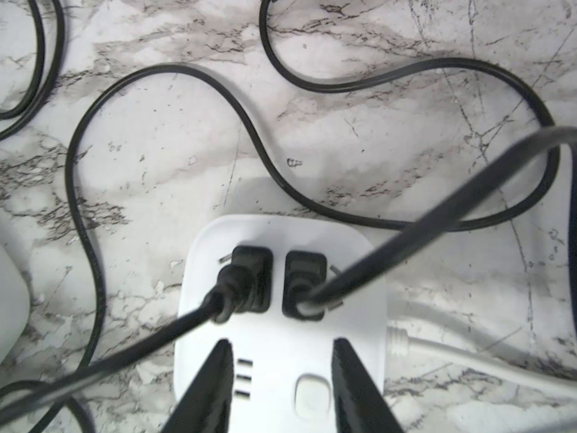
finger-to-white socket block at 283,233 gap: 5.9cm.
